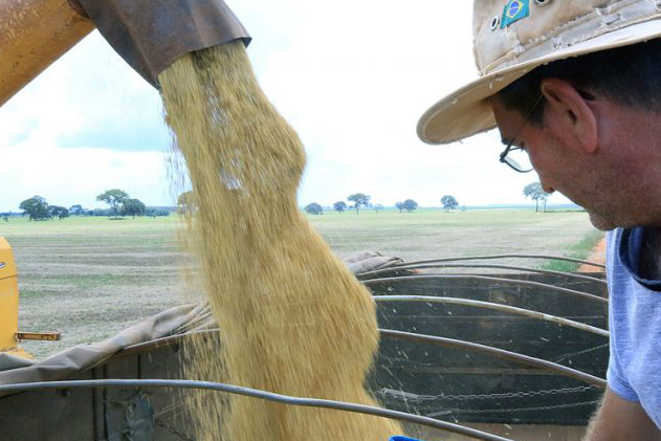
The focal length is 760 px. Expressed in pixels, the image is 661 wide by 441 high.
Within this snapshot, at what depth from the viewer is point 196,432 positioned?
413 cm

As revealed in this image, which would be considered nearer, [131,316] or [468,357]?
[468,357]

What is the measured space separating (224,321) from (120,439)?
1.46m

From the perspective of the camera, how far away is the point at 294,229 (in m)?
2.51

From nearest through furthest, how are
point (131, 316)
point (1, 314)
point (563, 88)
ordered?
1. point (563, 88)
2. point (1, 314)
3. point (131, 316)

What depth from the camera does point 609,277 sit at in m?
1.48

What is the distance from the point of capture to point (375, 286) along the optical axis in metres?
6.01

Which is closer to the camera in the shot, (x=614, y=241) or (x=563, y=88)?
(x=563, y=88)

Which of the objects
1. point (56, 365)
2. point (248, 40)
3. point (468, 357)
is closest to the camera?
point (248, 40)

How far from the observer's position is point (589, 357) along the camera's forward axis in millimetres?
5607

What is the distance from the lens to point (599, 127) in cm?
116

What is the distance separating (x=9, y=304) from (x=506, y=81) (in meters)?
4.35

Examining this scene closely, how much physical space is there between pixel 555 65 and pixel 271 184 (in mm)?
1346

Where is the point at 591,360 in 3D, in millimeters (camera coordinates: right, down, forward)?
(1957, 1053, 5613)

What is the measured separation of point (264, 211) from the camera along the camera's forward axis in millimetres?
2432

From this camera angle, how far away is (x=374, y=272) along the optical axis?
18.6 ft

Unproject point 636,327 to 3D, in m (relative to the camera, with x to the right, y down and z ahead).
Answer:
(0.55, 0.19, 1.34)

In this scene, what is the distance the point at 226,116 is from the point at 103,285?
19.3 meters

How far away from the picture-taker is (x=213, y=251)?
2.45 metres

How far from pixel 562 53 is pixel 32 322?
54.1 ft

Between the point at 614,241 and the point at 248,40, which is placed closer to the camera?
the point at 614,241

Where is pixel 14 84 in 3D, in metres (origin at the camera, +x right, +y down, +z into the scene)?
(-0.87, -0.37, 2.14)

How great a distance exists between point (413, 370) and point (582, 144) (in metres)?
4.58
